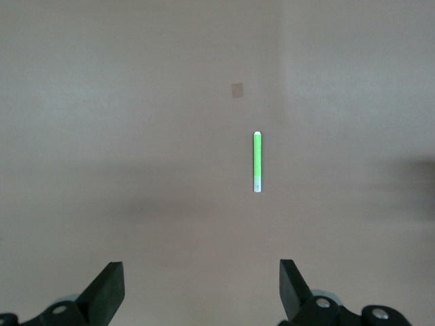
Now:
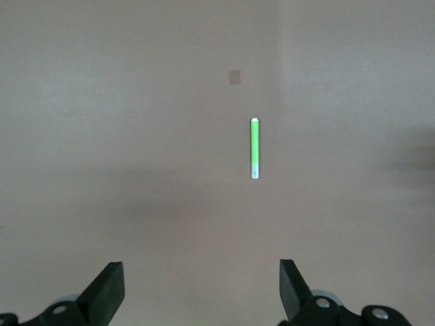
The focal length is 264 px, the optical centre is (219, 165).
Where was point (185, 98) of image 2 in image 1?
[188, 111]
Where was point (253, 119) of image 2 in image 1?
[255, 133]
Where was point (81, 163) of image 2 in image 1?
[82, 175]
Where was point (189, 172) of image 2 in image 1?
[191, 185]
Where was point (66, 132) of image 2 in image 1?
[67, 144]
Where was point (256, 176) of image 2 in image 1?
[259, 190]
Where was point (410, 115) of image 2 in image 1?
[414, 129]
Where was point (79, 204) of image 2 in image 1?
[80, 216]
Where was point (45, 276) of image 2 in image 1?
[45, 288]
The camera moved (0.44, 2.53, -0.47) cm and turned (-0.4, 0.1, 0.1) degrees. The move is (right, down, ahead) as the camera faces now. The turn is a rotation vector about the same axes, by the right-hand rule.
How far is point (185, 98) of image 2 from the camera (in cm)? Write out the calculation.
Same point in image 1: (188, 111)
Lens distortion: small
Without the rotation = (188, 111) rotated by (0.4, -0.1, -0.1) degrees = (187, 109)
Shift in y = 109 - 98 = 11 px
Pixels from centre = 109 - 165 = -56 px
Depth = (focal length × move down - pixels from centre × move ahead) / shift = (264 × 2.53 - (-56) × (-0.47)) / 11 = (667.92 - 26.32) / 11 = 641.6 / 11 = 58.3 cm
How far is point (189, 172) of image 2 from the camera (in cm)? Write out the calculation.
Same point in image 1: (191, 185)
Lens distortion: small
Without the rotation = (191, 185) rotated by (0.4, -0.1, -0.1) degrees = (191, 183)
Shift in y = 183 - 172 = 11 px
Pixels from centre = 183 - 165 = 18 px
Depth = (focal length × move down - pixels from centre × move ahead) / shift = (264 × 2.53 - 18 × (-0.47)) / 11 = (667.92 - (-8.46)) / 11 = 676.38 / 11 = 61.5 cm
